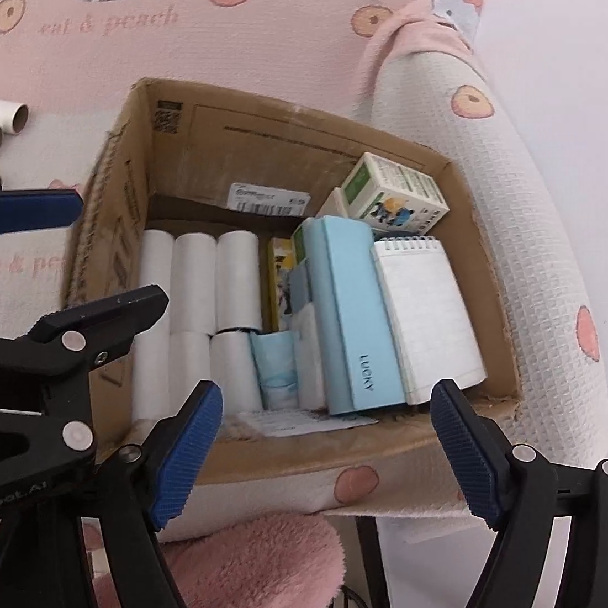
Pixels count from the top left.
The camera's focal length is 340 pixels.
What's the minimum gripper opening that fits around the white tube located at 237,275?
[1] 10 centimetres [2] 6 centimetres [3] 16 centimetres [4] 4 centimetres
4
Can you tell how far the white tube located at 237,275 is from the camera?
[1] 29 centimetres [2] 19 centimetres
1
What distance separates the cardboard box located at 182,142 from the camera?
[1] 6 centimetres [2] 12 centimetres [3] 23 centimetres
3
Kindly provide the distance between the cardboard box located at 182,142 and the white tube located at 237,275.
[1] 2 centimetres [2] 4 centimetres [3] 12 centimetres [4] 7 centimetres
3
